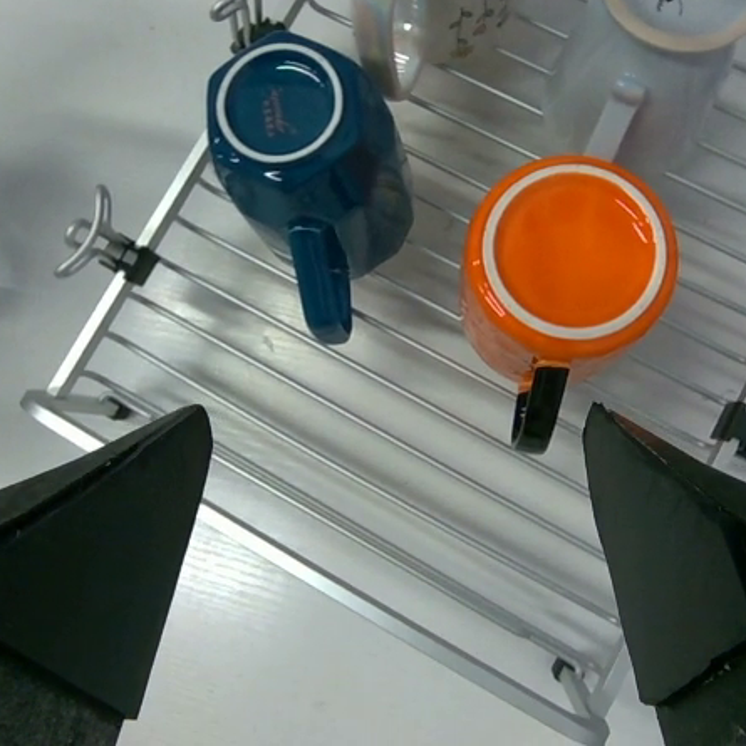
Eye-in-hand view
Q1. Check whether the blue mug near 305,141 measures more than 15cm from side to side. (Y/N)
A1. N

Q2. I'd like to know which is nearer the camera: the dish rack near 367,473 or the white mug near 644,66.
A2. the white mug

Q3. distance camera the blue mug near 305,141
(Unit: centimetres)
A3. 23.7cm

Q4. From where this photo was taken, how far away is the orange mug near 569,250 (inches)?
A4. 9.9in

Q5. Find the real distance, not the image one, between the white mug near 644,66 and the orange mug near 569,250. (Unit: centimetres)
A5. 8.6cm

